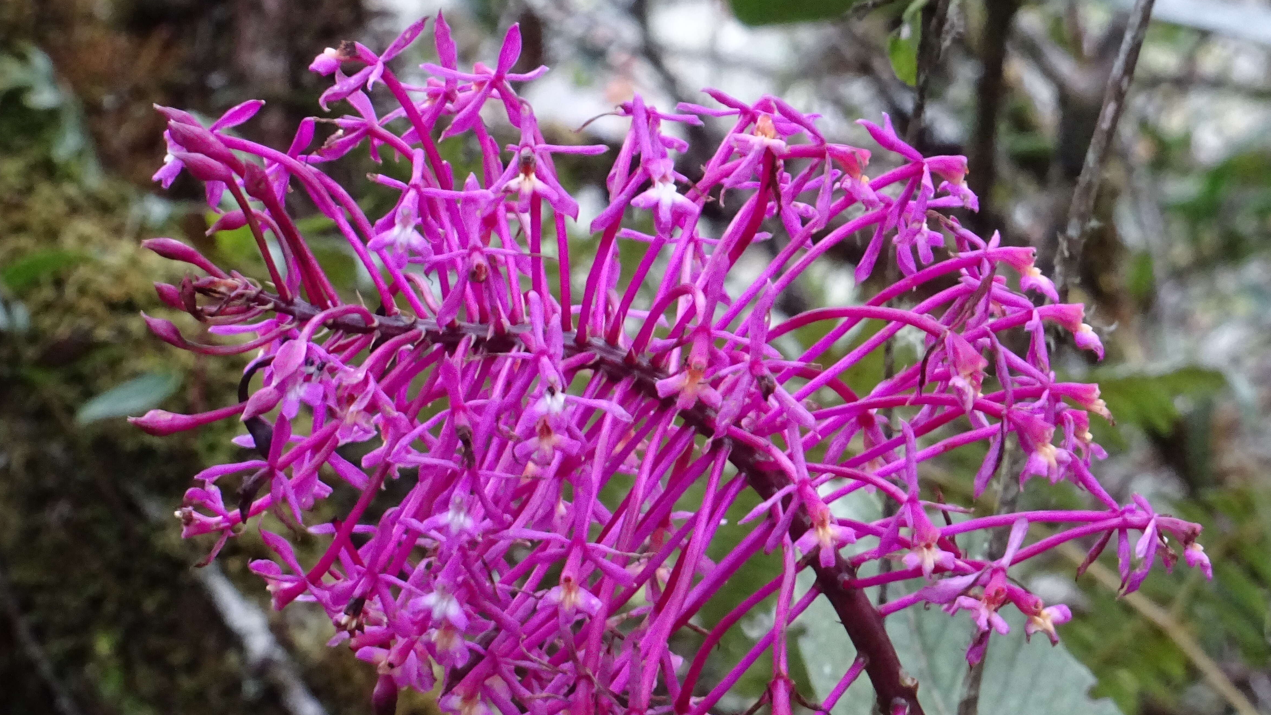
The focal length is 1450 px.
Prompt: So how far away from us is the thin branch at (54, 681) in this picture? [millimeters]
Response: 376 millimeters.

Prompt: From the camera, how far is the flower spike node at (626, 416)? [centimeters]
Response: 19.6 centimeters.

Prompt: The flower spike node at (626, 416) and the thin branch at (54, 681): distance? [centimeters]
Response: 24.0 centimeters.

